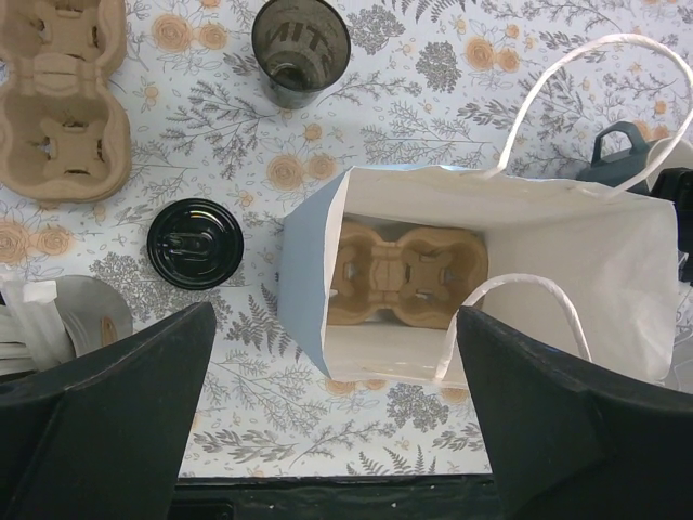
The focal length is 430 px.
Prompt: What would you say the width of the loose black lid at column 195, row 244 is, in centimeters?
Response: about 9.0 cm

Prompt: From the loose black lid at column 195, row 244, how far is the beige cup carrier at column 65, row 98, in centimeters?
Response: about 16.7 cm

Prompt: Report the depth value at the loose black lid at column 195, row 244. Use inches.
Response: about 16.6 in

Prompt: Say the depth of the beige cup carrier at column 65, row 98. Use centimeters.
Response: about 36.6 cm

